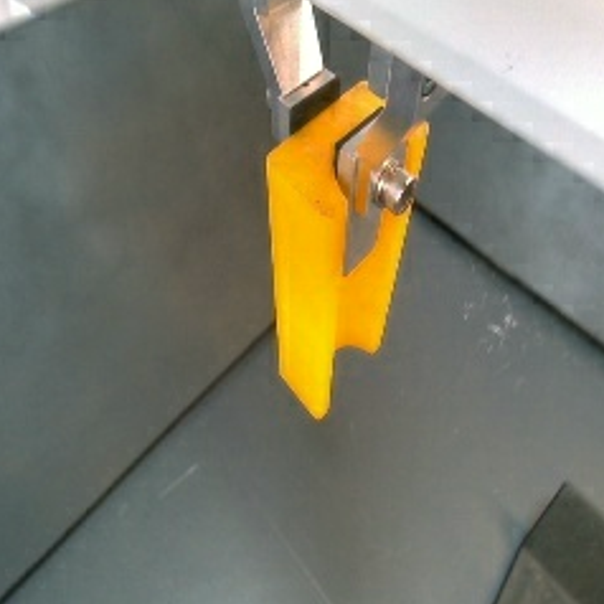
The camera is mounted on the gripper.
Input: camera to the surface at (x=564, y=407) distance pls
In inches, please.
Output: Around 11.6 inches.
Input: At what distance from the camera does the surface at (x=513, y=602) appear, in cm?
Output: Around 23.0 centimetres.
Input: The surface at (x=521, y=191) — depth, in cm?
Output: Around 33.8 centimetres.
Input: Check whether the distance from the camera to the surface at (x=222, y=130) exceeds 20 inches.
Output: No.
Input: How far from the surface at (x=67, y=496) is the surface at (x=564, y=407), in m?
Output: Around 0.349 metres.
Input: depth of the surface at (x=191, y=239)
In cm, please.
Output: Around 28.6 centimetres.
